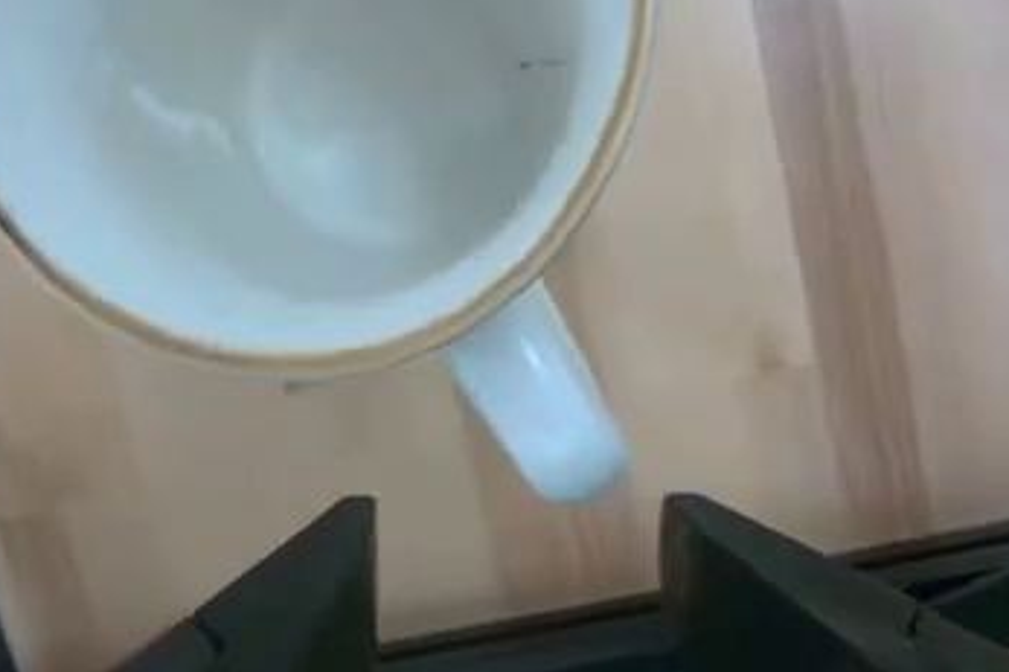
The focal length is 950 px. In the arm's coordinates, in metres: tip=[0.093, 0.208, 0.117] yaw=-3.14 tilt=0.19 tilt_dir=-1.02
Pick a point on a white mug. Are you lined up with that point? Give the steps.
White mug: at (289, 39)
Going straight down, the gripper lands at: (524, 444)
Error right in the picture ≈ -0.060 m
Error up in the picture ≈ 0.073 m
Picture right, in the arm's axes = (cos(yaw), sin(yaw)) = (cos(-3.14), sin(-3.14)) = (-1.000, -0.002)
Picture up, in the arm's axes = (-sin(yaw), cos(yaw)) = (0.002, -1.000)
Move = error right * picture right + error up * picture up = -0.060 * (-1.000, -0.002) + 0.073 * (0.002, -1.000) = (0.060, -0.073) m
New position = tip + move = (0.093, 0.208) + (0.060, -0.073) = (0.153, 0.135) m
Distance to move = sqrt(0.060^2 + (-0.073)^2) = 0.094 m
Lined up (within 0.02 m)? 0.094 >= 0.02, so no
